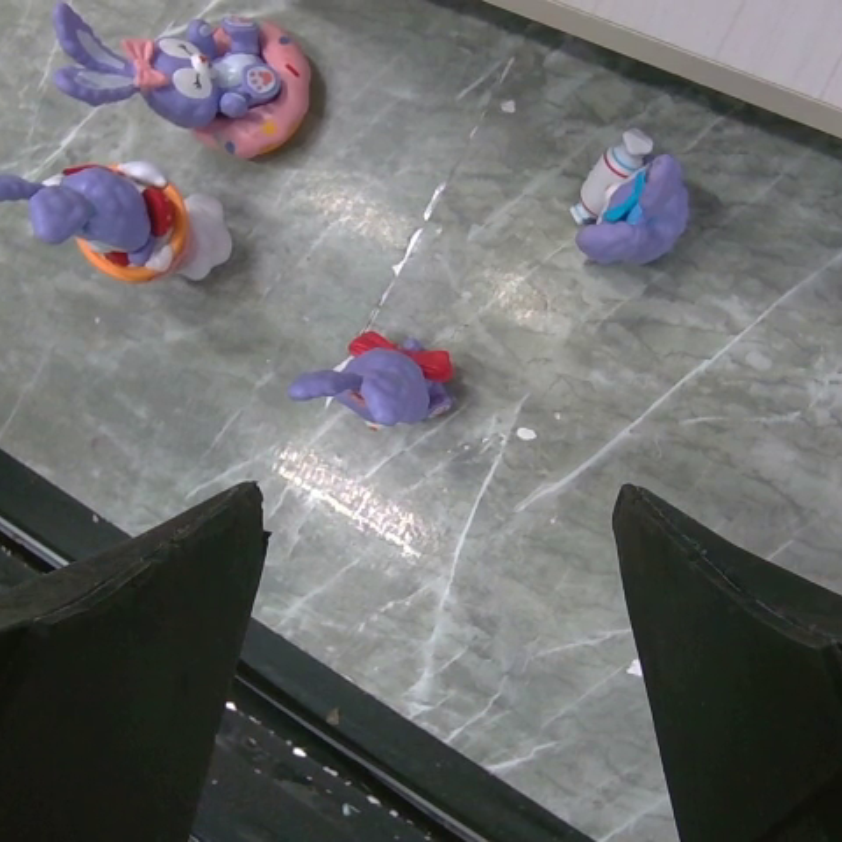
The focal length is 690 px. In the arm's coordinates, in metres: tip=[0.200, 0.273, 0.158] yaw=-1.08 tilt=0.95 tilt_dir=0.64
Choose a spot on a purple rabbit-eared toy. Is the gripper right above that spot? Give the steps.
Purple rabbit-eared toy: at (209, 74)
Where the gripper would land: (524, 480)
Error right in the picture: about -0.126 m
Error up in the picture: about 0.168 m
Picture right, in the arm's axes = (cos(yaw), sin(yaw)) = (cos(-1.08), sin(-1.08)) = (0.471, -0.882)
Picture up, in the arm's axes = (-sin(yaw), cos(yaw)) = (0.882, 0.471)
Move = error right * picture right + error up * picture up = -0.126 * (0.471, -0.882) + 0.168 * (0.882, 0.471) = (0.089, 0.190) m
Target = tip + move = (0.200, 0.273) + (0.089, 0.190) = (0.289, 0.463) m
Distance to move = sqrt(0.089^2 + 0.190^2) = 0.210 m
Lined up (within 0.02 m)? 0.210 >= 0.02, so no
